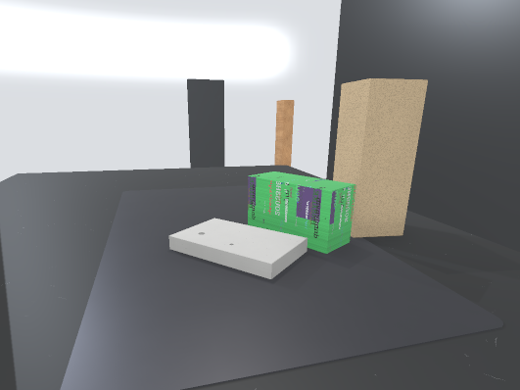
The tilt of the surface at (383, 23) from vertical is 0°.
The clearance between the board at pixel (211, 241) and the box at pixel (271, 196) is 1.0 cm.
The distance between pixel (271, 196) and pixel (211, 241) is 11.1 cm.
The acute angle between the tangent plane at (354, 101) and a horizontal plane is 90°.
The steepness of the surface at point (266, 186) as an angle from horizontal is 90°.
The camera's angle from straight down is 77°.
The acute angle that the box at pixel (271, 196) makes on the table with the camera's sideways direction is 42°.
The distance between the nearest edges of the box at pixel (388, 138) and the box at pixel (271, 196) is 1.9 cm.
